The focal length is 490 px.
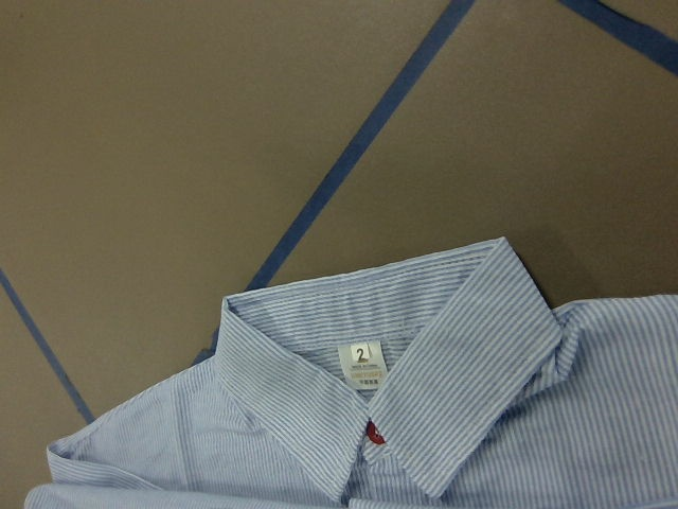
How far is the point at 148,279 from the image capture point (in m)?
0.33

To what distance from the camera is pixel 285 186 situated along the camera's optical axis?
0.27 m

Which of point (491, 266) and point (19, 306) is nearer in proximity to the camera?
point (491, 266)

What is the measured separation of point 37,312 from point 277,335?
0.24 meters

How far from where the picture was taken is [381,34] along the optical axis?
0.807 feet

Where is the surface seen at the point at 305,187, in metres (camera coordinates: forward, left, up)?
(0.268, 0.019, 0.036)

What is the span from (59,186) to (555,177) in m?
0.35

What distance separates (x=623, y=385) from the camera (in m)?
0.20

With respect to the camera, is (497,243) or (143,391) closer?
(497,243)

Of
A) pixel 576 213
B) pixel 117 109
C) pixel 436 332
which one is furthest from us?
pixel 117 109

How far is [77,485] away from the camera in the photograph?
1.183ft

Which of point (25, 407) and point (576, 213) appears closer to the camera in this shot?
point (576, 213)

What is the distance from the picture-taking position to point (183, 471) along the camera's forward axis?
1.000 feet

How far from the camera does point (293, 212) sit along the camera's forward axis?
0.889 ft

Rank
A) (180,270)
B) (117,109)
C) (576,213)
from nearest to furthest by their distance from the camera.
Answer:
1. (576,213)
2. (180,270)
3. (117,109)

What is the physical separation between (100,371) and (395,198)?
254 millimetres

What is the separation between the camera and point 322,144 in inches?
10.35

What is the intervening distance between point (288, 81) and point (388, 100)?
0.207 feet

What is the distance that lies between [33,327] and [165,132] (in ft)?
0.68

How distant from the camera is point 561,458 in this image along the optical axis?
20.8 centimetres

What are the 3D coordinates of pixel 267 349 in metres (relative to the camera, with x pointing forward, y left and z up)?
(0.273, 0.041, -0.054)

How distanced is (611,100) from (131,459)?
351 mm

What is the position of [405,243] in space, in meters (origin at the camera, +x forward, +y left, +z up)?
(0.242, -0.032, 0.005)
